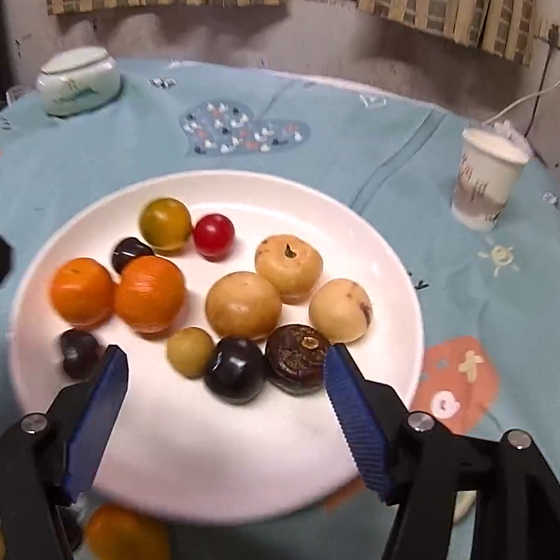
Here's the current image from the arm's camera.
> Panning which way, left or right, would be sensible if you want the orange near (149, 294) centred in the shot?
left
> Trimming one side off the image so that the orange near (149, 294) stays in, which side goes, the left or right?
right
